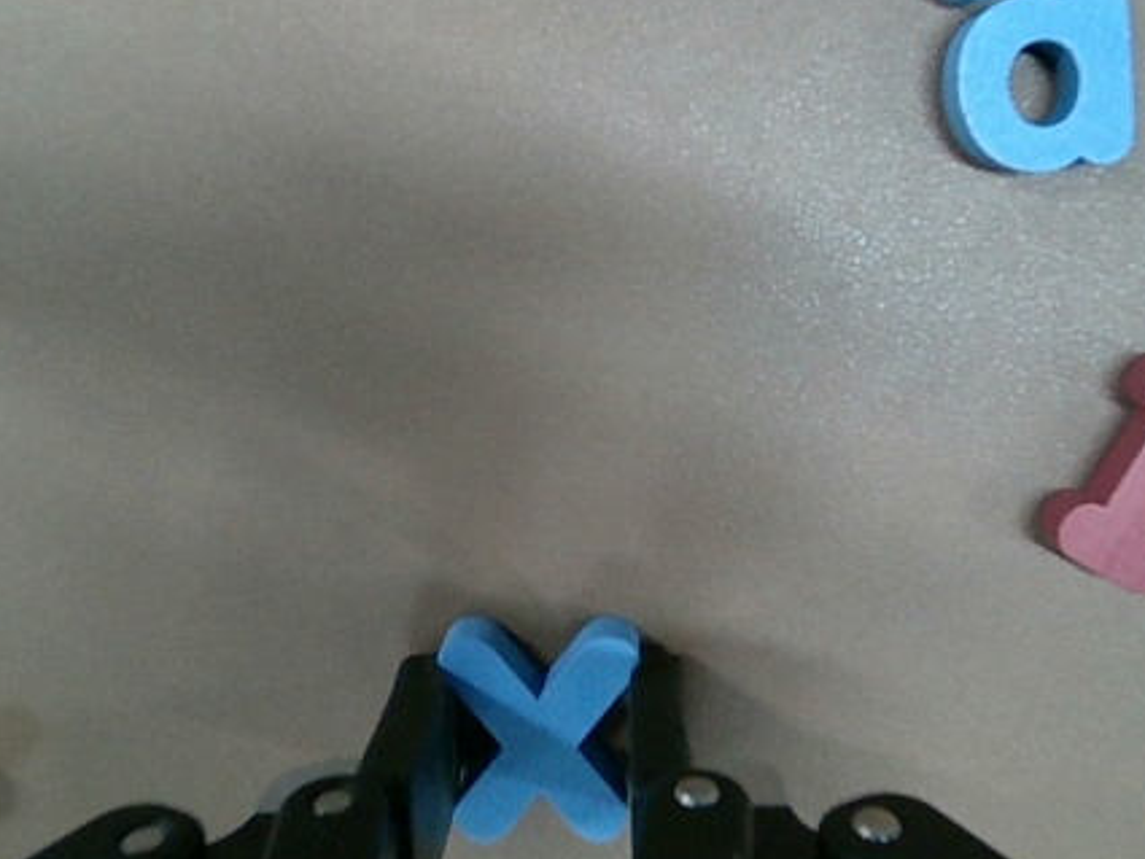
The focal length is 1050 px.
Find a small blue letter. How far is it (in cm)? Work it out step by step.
Position in the image: (1068, 12)
Opposite edges: (949, 52), (1130, 43)
Span in pixels = √((1130 - 949)² + (52 - 43)²) = 181 px
True span ≈ 2.4 cm
Depth = focal length × true span / span in pixels = 1050 × 2.4 / 181 = 13.9 cm
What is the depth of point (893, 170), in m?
0.15
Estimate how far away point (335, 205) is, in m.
0.15
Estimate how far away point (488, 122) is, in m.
0.15
